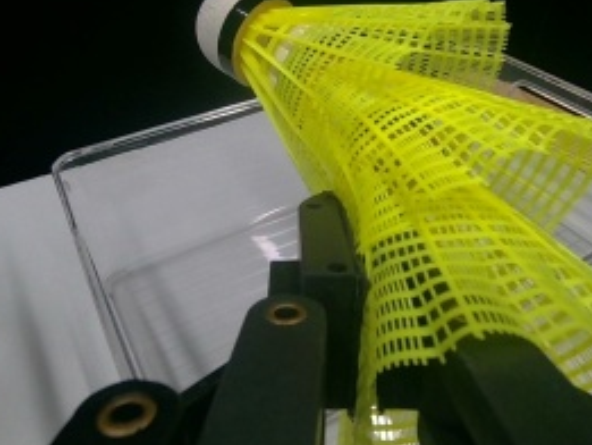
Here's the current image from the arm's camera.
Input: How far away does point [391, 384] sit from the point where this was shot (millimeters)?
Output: Point [391, 384] sits about 72 millimeters away.
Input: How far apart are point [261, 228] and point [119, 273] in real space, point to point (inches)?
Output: I'd say 3.2 inches.
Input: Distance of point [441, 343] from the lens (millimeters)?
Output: Somewhere near 68 millimeters.
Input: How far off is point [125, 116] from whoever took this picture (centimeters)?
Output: Maybe 73.4 centimeters.
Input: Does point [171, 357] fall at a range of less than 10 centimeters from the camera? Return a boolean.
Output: False
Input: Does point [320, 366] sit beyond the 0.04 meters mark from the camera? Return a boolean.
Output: True
